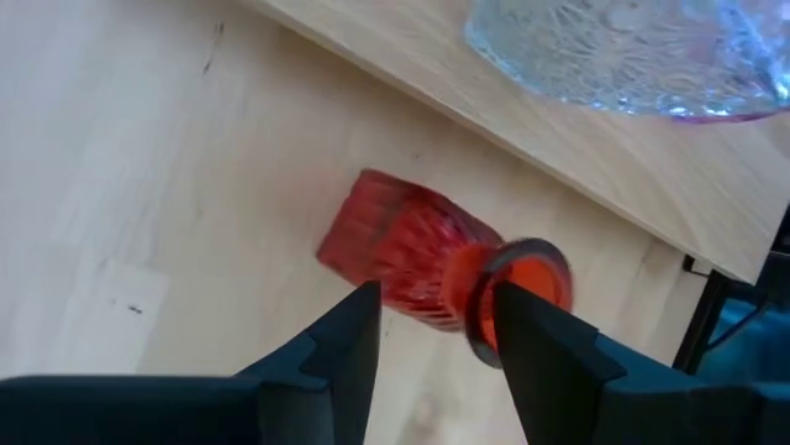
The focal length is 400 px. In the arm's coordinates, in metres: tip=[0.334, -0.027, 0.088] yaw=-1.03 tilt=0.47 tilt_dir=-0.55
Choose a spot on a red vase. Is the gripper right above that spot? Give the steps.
Red vase: at (404, 240)
Spot straight below the gripper: (417, 285)
Gap right in the picture ≈ 0.003 m
Gap up in the picture ≈ 0.011 m
Picture right, in the arm's axes = (cos(yaw), sin(yaw)) = (cos(-1.03), sin(-1.03)) = (0.515, -0.857)
Picture up, in the arm's axes = (-sin(yaw), cos(yaw)) = (0.857, 0.515)
Move = gap right × picture right + gap up × picture up = 0.003 × (0.515, -0.857) + 0.011 × (0.857, 0.515) = (0.011, 0.003) m
New position = tip + move = (0.334, -0.027) + (0.011, 0.003) = (0.345, -0.024) m
Distance to move = √(0.011² + 0.003²) = 0.011 m
Lined up (within 0.02 m)? 0.011 < 0.02, so yes
